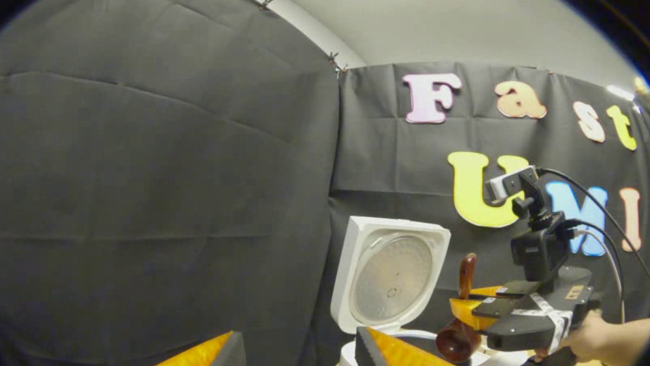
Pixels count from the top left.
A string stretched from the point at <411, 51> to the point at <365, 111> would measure 2.271 m.
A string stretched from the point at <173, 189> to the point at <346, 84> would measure 1.209 m.
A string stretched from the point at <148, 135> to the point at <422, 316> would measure 1.172 m.
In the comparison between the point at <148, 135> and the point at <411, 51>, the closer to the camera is the point at <148, 135>.
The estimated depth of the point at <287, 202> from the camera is 0.978 m.
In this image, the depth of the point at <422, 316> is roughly 0.857 m.
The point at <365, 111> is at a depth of 1.317 m.
